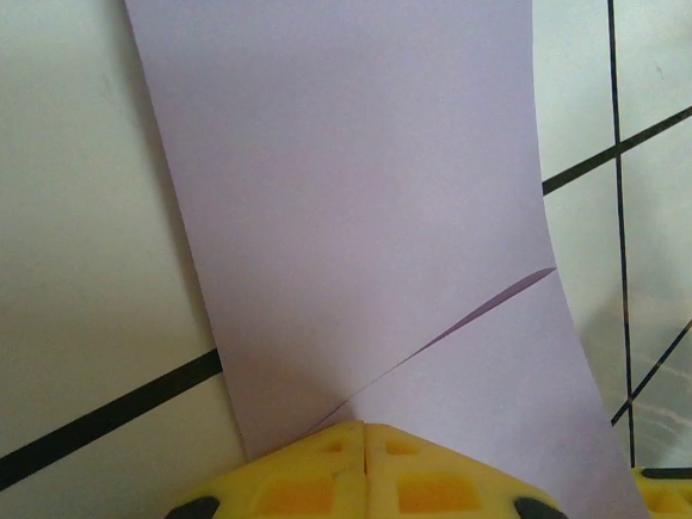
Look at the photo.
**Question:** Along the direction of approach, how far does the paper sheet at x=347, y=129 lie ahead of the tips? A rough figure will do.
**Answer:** 2cm.

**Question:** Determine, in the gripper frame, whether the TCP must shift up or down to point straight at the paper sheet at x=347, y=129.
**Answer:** Up.

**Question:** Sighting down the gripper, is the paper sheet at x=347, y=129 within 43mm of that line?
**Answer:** No.

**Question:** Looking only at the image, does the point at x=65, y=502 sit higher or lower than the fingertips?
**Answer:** Lower.

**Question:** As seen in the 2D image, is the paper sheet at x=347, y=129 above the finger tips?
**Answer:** Yes.

